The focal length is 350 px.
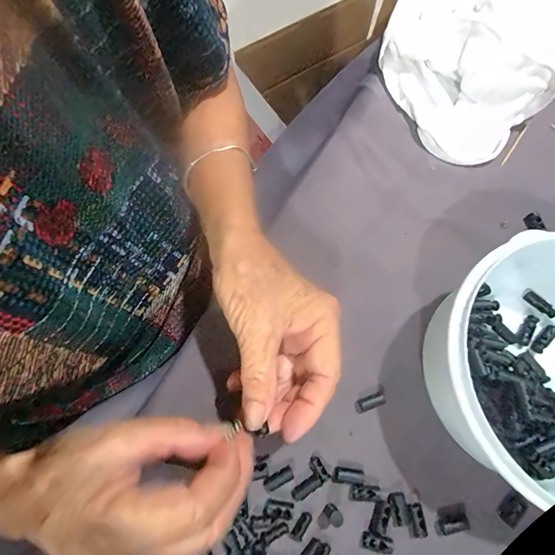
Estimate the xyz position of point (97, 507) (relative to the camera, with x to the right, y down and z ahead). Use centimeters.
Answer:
(-7.4, 9.5, 14.6)

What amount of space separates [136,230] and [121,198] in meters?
0.03

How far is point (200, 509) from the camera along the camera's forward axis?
15.5 centimetres

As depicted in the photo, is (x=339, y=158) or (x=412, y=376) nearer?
(x=412, y=376)

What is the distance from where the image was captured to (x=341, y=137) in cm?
32.9

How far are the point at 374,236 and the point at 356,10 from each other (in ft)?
2.19

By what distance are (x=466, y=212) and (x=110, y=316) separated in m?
0.31

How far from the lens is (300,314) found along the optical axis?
8.34 inches

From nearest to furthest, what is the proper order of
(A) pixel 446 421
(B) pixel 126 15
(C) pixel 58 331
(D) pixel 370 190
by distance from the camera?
(B) pixel 126 15 < (C) pixel 58 331 < (A) pixel 446 421 < (D) pixel 370 190

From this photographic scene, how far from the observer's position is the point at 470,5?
0.33 metres

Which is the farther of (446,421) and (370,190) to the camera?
(370,190)

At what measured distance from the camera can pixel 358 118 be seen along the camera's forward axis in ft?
1.10

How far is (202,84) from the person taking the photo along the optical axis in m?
0.27

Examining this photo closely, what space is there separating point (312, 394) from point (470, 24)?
0.36 meters

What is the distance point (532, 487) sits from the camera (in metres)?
0.18

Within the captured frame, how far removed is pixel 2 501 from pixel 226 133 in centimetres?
26.1

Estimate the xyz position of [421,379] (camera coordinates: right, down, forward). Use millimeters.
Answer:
(107, 76, 261)

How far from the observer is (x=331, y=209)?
308 mm

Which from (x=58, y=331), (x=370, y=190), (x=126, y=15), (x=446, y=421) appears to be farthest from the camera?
(x=370, y=190)

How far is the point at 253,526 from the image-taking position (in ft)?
0.76

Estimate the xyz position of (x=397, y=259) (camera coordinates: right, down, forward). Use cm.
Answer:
(10.1, -1.5, 29.4)

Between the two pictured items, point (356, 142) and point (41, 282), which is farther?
point (356, 142)

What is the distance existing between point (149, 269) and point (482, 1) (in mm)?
384
